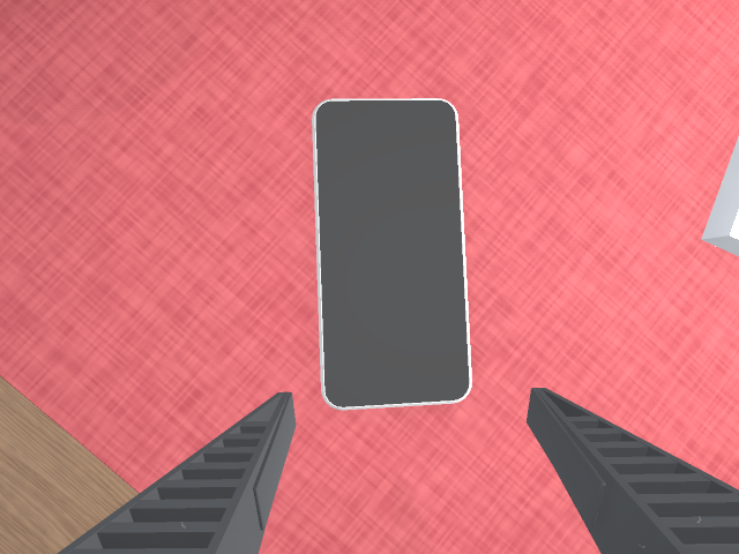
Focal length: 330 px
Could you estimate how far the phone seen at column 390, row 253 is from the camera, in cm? That's 15.8 cm.
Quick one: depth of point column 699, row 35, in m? It's about 0.181 m away.
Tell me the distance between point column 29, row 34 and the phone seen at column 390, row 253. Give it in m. My estimate is 0.208 m.
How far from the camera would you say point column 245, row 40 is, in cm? Somewhere near 16.6 cm.
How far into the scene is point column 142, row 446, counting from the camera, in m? Somewhere near 0.155 m.
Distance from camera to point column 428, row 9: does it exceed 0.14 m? yes
